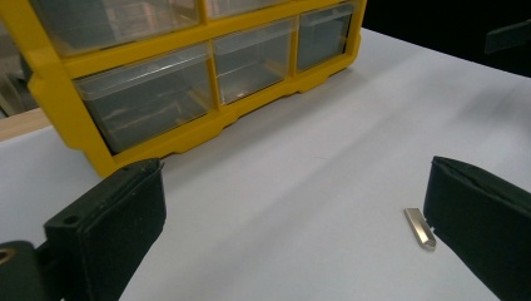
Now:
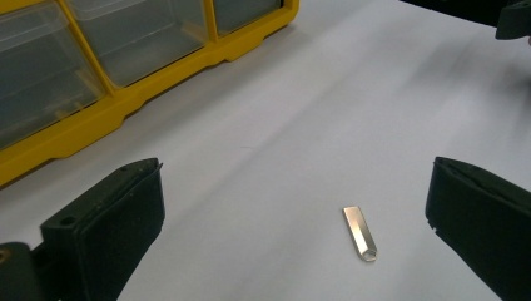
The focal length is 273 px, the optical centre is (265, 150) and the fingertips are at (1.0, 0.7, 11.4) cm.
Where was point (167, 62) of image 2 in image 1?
[257, 89]
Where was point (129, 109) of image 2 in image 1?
[228, 122]
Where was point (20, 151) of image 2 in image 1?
[154, 144]
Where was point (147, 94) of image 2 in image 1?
[241, 112]
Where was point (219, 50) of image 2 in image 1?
[295, 83]
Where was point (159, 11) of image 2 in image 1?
[248, 52]
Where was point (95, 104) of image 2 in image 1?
[205, 116]
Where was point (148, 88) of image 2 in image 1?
[243, 107]
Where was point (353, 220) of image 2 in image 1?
[414, 218]
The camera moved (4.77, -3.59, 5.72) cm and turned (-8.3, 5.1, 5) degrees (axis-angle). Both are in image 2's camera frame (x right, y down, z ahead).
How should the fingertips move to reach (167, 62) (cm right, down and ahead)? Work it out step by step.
Match in image 1: (257, 89)
Lens distortion: small
Corrected for the turn = (257, 89) rotated by (8.3, -5.1, -5) degrees = (224, 47)
Parallax in x = 224 - 167 = 57 px
Pixels from centre = 224 - 265 = -41 px
Depth = (focal length * move right - pixels from centre * move ahead) / parallax = (273 * 4.77 - (-41) * 5.72) / 57 = (1302.21 - (-234.52)) / 57 = 1536.73 / 57 = 27.0 cm
Right of the camera = (x - centre x) * depth / focal length = (167 - 265) * 27.0 / 273 = -9.7 cm
Down from the camera = (y - centre y) * depth / focal length = (62 - 150) * 27.0 / 273 = -8.7 cm
From the fingertips = (right, down, depth) - fingertips = (-9.7, -8.7, 27.0) - (1.0, 0.7, 11.4) = (-10.7, -9.4, 15.6) cm
Would closing now pinch that exact spot? no
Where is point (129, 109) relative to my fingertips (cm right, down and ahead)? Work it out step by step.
Match in image 1: (228, 122)
Lens distortion: small
Corrected for the turn = (228, 122) rotated by (8.3, -5.1, -5) degrees = (197, 85)
Parallax in x = 197 - 129 = 68 px
Pixels from centre = 197 - 265 = -68 px
Depth = (focal length * move right - pixels from centre * move ahead) / parallax = (273 * 4.77 - (-68) * 5.72) / 68 = (1302.21 - (-388.96)) / 68 = 1691.17 / 68 = 24.9 cm
Right of the camera = (x - centre x) * depth / focal length = (129 - 265) * 24.9 / 273 = -12.4 cm
Down from the camera = (y - centre y) * depth / focal length = (109 - 150) * 24.9 / 273 = -3.7 cm
From the fingertips = (right, down, depth) - fingertips = (-12.4, -3.7, 24.9) - (1.0, 0.7, 11.4) = (-13.4, -4.4, 13.5) cm
Would closing now pinch that exact spot? no
